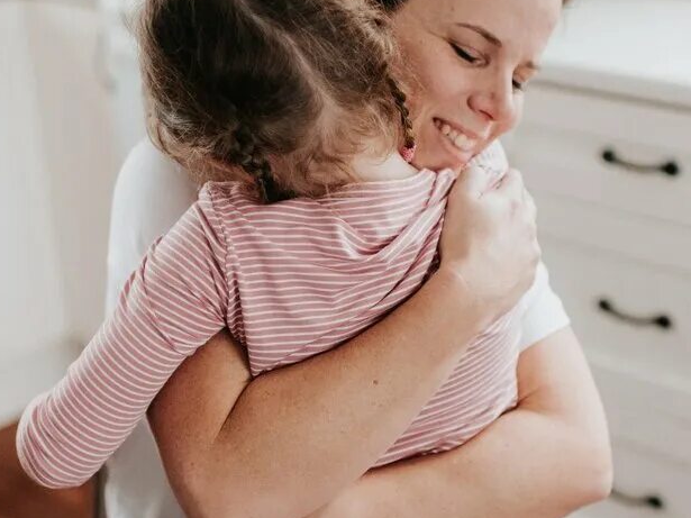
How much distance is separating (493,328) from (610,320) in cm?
98

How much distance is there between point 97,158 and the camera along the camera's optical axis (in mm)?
2696

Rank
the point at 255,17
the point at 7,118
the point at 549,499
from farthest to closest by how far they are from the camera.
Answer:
1. the point at 7,118
2. the point at 549,499
3. the point at 255,17

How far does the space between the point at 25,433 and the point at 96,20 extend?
169 cm

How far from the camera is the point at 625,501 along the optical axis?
6.72ft

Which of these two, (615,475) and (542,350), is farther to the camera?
(615,475)

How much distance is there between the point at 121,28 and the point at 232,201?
5.06 ft

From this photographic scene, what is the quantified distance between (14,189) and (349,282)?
6.54ft

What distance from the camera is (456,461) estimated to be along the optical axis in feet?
3.42

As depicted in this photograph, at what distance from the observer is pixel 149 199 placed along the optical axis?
1120mm

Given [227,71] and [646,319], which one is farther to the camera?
[646,319]

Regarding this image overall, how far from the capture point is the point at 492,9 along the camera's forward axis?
3.46 ft

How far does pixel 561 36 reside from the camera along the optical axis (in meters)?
1.96

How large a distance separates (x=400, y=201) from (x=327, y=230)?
72mm

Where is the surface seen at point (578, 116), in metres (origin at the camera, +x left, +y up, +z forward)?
(-0.33, 0.20, 1.87)

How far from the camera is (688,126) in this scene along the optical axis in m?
1.74

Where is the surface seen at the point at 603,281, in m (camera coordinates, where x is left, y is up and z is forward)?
(-0.39, -0.03, 1.95)

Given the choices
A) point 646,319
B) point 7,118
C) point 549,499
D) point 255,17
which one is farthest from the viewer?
point 7,118

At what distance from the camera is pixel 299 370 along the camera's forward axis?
949mm

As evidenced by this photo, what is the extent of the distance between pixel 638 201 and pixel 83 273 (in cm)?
143

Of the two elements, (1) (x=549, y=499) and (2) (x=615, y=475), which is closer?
(1) (x=549, y=499)

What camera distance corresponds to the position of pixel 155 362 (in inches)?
36.2

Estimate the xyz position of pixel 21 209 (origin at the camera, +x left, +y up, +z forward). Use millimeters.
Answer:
(696, 107, 2827)
